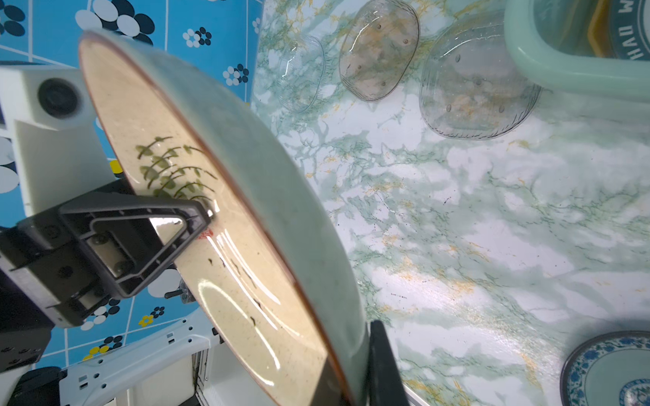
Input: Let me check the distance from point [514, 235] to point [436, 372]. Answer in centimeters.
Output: Somewhere around 20.8 centimeters.
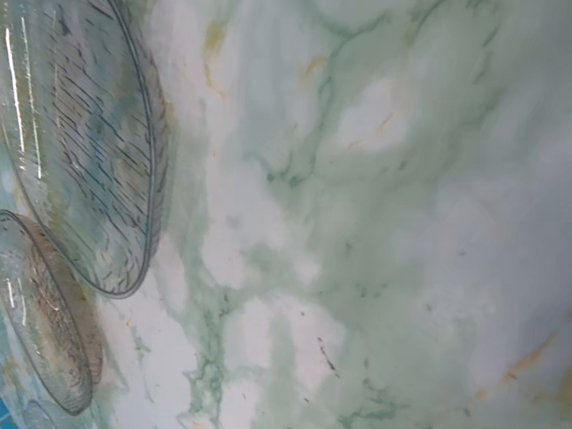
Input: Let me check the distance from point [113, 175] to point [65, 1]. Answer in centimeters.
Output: Somewhere around 7.9 centimeters.
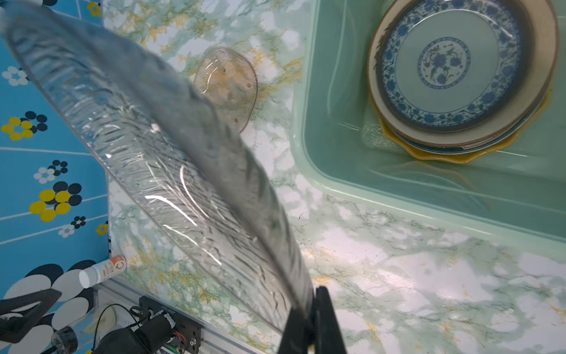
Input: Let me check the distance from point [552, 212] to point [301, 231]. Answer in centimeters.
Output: Somewhere around 30.4 centimeters.
